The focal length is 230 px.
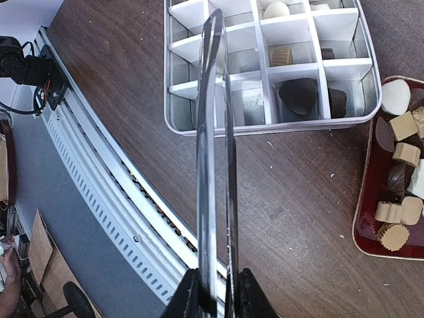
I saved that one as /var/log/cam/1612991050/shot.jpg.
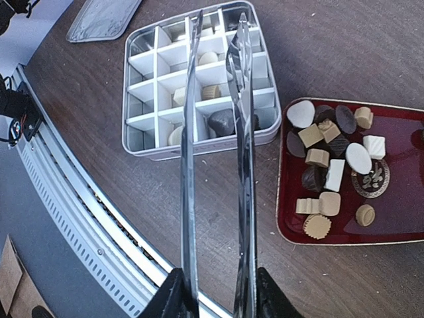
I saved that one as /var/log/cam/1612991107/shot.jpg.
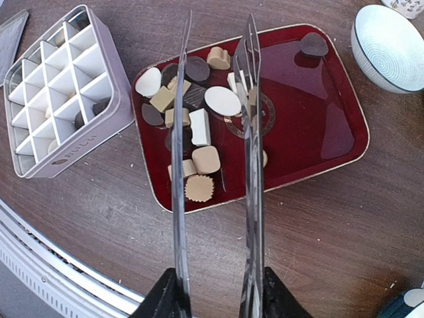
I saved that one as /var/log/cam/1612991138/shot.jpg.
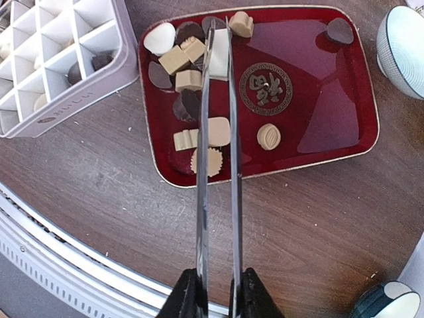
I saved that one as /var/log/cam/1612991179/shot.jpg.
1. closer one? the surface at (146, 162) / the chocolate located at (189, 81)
The chocolate located at (189, 81)
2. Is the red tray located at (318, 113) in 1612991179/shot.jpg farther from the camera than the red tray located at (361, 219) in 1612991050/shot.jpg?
Yep
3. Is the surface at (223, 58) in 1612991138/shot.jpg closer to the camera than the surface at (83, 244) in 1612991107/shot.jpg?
Yep
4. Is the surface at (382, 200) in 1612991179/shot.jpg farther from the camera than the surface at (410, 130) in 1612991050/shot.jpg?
Yep
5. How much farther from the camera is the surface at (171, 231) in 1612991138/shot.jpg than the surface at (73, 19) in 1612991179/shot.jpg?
0.079 m
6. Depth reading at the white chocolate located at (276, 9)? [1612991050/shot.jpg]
0.184 m
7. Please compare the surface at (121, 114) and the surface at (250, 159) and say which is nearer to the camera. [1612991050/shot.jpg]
The surface at (250, 159)
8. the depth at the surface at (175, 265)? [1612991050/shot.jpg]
0.269 m
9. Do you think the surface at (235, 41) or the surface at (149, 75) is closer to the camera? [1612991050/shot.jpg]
The surface at (235, 41)
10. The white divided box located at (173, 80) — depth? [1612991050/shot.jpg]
0.206 m
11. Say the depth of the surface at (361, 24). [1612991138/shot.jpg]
0.187 m
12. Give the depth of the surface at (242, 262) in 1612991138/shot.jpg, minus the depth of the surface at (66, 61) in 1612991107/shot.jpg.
-0.157 m
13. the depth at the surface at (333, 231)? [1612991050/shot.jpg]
0.196 m
